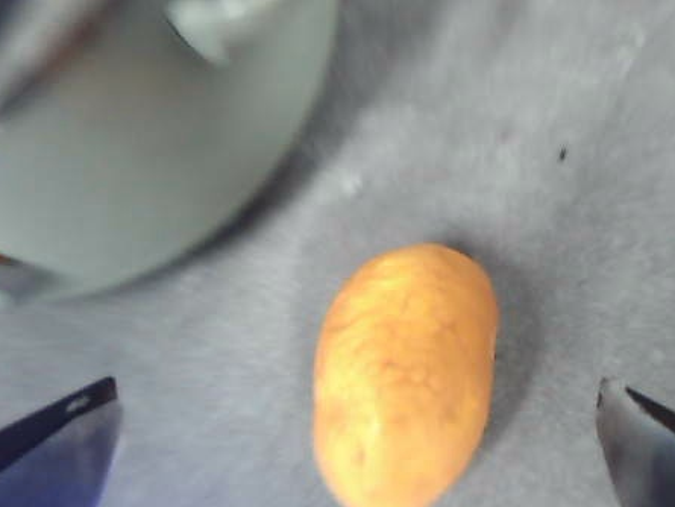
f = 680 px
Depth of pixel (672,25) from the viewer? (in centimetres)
27.1 cm

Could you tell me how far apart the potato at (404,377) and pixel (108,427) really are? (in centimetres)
10.7 cm

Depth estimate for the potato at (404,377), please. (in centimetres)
19.6 cm

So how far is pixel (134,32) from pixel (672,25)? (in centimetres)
20.9 cm

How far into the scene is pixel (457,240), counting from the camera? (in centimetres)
27.3 cm

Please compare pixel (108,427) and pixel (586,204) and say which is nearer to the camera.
pixel (108,427)

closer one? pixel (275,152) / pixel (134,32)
pixel (134,32)

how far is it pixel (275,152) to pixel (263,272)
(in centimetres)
5.4 cm

